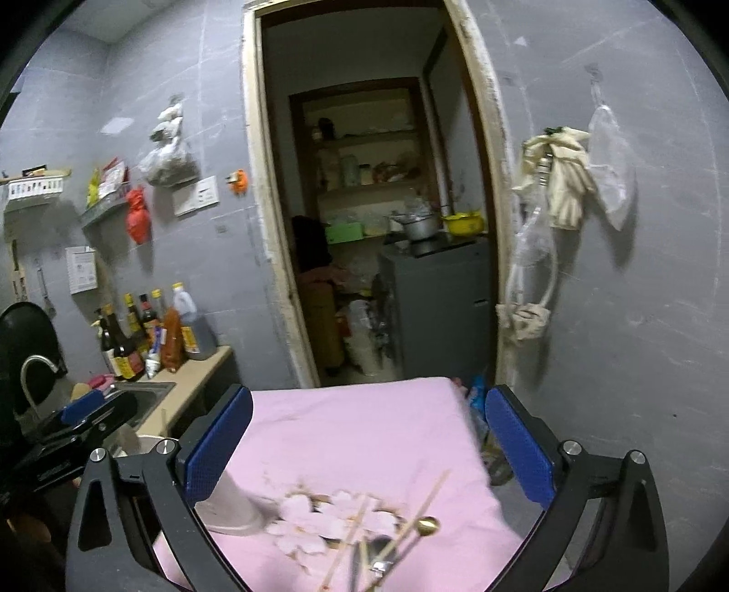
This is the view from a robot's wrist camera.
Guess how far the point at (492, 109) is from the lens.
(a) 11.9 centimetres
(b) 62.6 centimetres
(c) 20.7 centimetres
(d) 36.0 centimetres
(b) 62.6 centimetres
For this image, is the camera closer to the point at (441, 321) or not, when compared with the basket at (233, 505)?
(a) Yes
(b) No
(b) No
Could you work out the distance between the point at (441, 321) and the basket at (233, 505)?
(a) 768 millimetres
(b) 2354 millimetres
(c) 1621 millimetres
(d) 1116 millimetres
(d) 1116 millimetres
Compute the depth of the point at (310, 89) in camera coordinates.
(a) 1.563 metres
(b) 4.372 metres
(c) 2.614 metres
(a) 1.563 metres
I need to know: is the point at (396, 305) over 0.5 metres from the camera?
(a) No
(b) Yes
(b) Yes
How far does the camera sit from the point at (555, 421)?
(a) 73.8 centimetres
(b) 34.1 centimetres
(a) 73.8 centimetres
